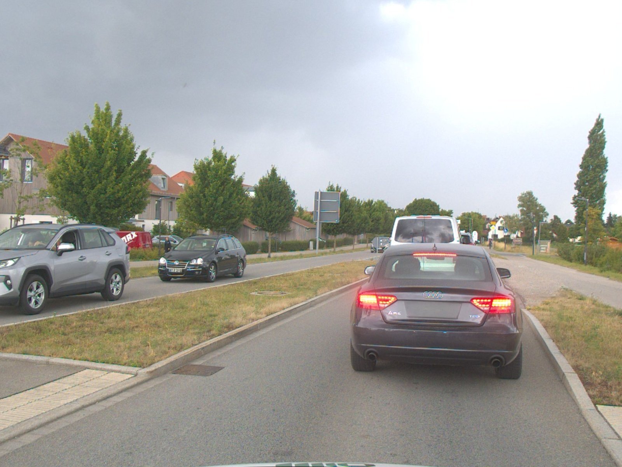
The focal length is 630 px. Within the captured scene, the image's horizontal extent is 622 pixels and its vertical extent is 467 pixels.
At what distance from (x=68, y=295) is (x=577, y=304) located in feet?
36.7

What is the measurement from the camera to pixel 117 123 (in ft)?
89.7

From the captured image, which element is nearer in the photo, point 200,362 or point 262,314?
point 200,362

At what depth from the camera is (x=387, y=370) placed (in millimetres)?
6596

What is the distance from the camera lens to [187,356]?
7.57 meters

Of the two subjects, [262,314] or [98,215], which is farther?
[98,215]

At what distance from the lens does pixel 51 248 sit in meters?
12.0

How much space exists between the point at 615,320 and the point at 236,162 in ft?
99.9

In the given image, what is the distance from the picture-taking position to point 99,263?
13.4 metres

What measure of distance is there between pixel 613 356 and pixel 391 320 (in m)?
3.27

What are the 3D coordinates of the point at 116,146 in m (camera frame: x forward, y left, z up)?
(27.08, 8.48, 3.60)

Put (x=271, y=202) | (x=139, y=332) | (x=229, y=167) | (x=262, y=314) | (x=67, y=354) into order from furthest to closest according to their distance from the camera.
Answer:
(x=271, y=202) > (x=229, y=167) > (x=262, y=314) > (x=139, y=332) > (x=67, y=354)

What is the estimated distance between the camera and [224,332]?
366 inches

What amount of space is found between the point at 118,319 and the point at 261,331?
2337 millimetres

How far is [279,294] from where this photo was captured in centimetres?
1534

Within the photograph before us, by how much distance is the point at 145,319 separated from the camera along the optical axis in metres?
10.3

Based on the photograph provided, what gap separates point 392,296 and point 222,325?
4226 millimetres

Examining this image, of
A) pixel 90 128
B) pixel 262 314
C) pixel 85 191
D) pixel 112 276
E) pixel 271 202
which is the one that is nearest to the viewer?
pixel 262 314

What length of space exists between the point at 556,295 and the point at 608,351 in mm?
9536

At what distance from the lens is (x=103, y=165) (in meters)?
26.1

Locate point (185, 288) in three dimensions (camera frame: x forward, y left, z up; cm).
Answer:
(1722, 347, -146)

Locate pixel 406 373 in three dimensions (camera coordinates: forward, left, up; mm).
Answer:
(6186, -928, -1307)

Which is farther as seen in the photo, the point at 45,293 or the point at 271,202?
the point at 271,202
